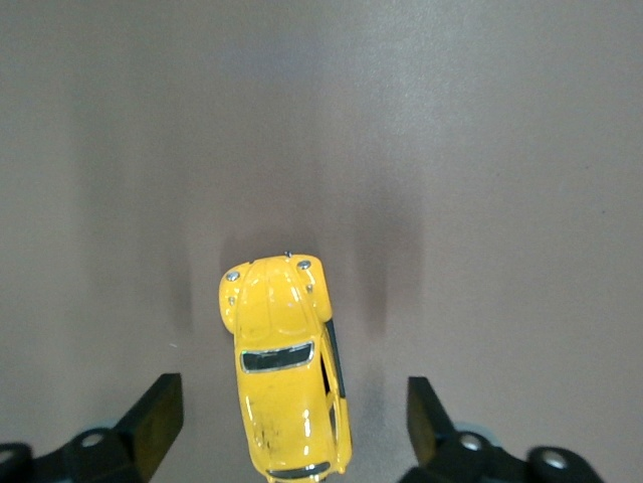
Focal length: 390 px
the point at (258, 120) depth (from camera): 17.7 cm
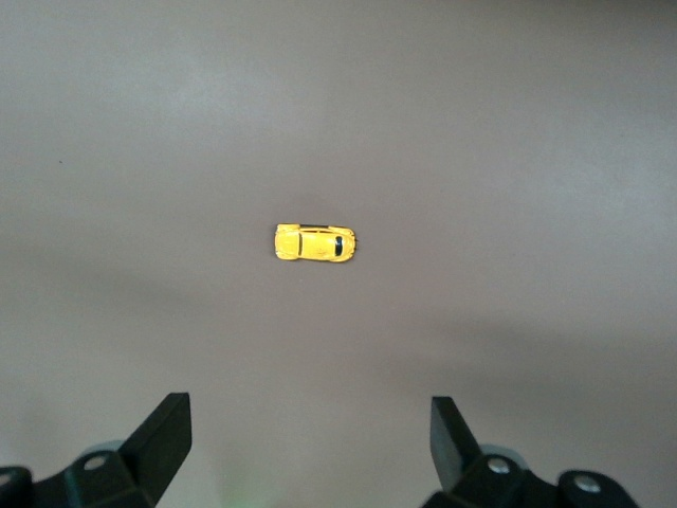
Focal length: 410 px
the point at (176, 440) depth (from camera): 13.9 cm
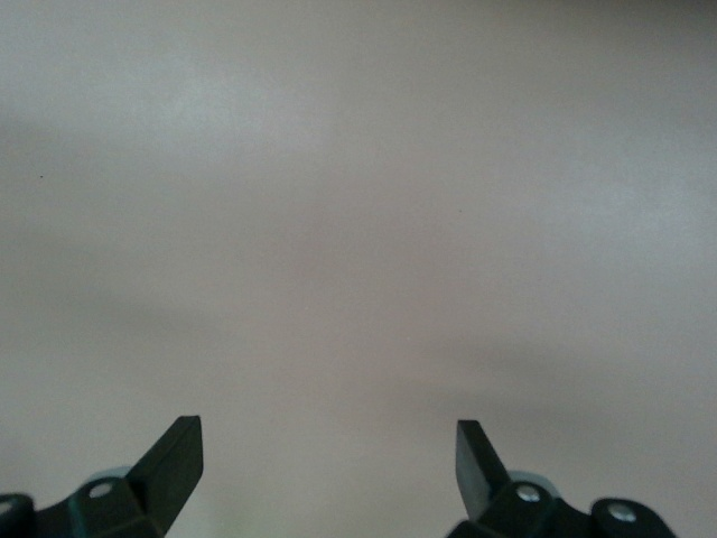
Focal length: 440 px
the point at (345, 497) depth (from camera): 58.3 cm
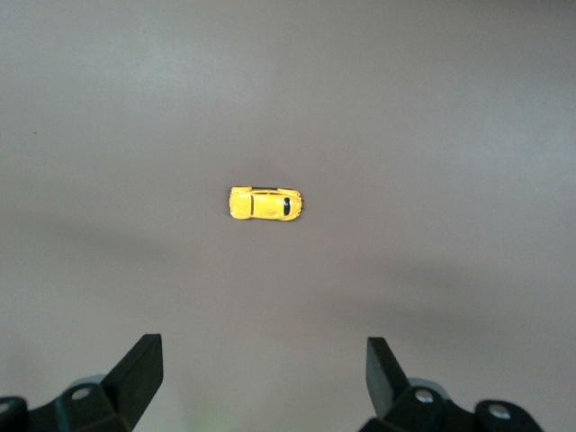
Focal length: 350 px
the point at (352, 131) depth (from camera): 49.9 cm
